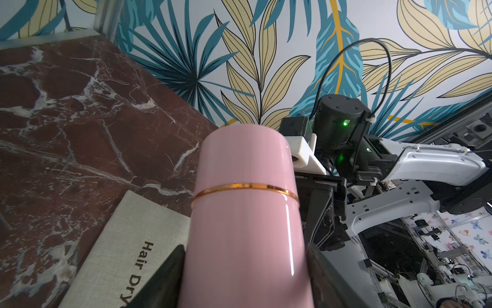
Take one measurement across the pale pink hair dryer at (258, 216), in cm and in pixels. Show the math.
True size ~ 5.1 cm
Opposite edges: (191, 216), (299, 216)
Apparent size = 299 - 191 = 108 px
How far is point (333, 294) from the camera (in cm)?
6.5
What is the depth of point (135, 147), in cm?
34.6
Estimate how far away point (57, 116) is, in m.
0.282
